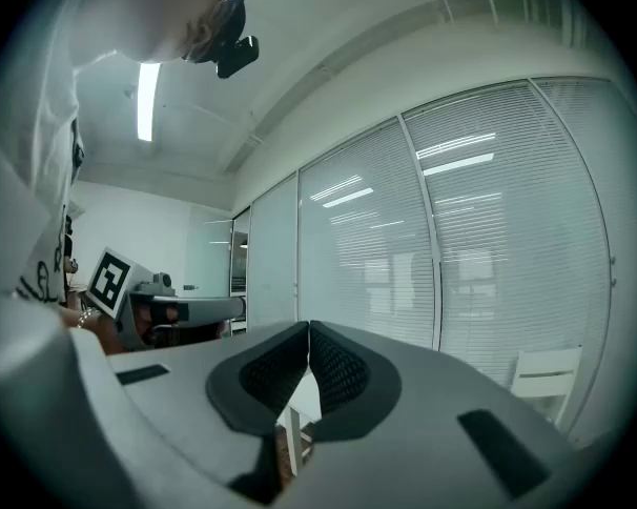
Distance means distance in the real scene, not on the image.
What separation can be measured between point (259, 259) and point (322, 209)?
1088 millimetres

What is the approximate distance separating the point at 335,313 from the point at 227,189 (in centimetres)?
323.0

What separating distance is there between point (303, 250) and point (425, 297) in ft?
3.260

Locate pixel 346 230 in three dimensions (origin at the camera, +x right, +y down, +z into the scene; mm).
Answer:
(201, -170, 1123)

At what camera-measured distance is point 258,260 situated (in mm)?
1937

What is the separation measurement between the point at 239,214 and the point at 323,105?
2.206m

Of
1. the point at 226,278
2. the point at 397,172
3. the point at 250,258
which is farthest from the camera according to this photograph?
the point at 226,278

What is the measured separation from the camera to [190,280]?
7.692 ft

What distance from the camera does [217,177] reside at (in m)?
2.749

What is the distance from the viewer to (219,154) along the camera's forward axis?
2441mm

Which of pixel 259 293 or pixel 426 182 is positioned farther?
pixel 259 293

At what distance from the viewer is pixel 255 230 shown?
2.058 m

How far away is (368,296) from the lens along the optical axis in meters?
0.977

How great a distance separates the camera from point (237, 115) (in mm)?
1673

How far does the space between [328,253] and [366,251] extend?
0.310 m

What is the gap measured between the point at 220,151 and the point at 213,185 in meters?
0.687

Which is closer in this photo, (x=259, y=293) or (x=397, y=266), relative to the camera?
(x=397, y=266)

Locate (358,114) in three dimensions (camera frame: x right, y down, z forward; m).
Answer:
(0.353, -1.193, 1.057)

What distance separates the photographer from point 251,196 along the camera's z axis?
2.296 m

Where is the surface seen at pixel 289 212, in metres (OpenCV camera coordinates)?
(-0.296, -0.426, 1.577)

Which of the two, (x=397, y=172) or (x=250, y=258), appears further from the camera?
(x=250, y=258)

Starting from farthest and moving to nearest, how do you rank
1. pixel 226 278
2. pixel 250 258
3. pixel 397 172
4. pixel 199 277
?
pixel 226 278
pixel 199 277
pixel 250 258
pixel 397 172

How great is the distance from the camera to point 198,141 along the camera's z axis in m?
2.026
